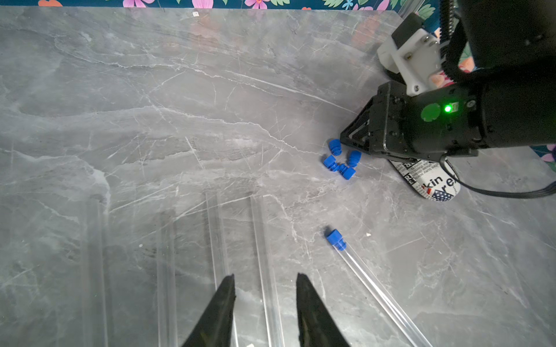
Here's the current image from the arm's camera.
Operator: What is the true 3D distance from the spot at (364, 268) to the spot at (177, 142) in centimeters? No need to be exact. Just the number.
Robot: 27
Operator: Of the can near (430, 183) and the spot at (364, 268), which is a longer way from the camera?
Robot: can near (430, 183)
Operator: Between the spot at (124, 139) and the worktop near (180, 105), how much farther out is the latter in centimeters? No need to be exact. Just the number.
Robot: 4
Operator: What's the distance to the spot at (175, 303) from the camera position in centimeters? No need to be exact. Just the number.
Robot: 18
